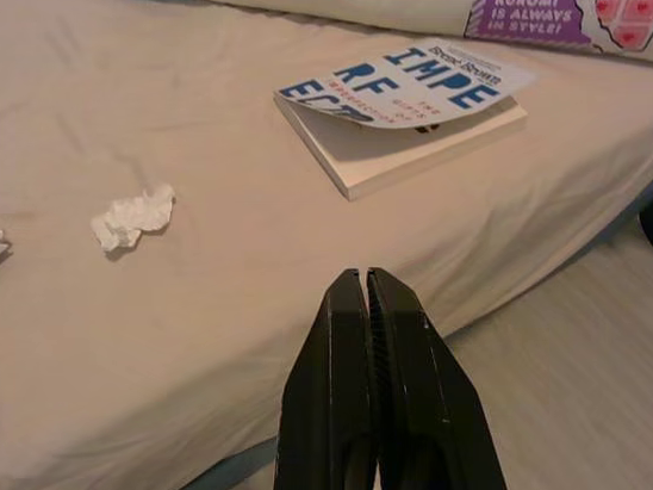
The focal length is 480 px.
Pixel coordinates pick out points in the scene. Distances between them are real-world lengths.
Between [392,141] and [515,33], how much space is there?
21.8cm

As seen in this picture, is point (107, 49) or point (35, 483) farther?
point (107, 49)

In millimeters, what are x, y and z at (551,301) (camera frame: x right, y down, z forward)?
(408, 101, 886)

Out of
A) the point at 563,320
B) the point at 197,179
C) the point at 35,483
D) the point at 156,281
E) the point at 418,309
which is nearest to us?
the point at 418,309

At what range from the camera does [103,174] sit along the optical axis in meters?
0.413

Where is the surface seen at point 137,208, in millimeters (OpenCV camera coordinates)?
(-151, -30, 386)

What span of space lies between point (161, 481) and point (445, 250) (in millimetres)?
286

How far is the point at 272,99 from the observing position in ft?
1.555

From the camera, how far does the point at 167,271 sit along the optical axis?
0.363 meters

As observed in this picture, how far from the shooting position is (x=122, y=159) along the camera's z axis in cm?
42.4

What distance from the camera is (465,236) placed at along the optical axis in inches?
16.07

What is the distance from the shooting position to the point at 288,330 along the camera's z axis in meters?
0.353

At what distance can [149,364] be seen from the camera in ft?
1.076

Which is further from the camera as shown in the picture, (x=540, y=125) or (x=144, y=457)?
(x=540, y=125)

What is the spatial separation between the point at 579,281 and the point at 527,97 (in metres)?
0.552

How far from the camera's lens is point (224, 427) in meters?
0.370

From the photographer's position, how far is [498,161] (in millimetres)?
437

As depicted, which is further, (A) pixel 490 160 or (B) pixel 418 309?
(A) pixel 490 160

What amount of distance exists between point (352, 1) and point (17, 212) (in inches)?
15.37

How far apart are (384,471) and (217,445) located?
0.347 m

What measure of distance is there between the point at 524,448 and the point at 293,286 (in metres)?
0.567

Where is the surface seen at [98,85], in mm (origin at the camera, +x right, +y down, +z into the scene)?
(-231, -162, 481)

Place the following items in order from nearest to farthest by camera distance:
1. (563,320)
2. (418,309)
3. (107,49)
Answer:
(418,309) < (107,49) < (563,320)
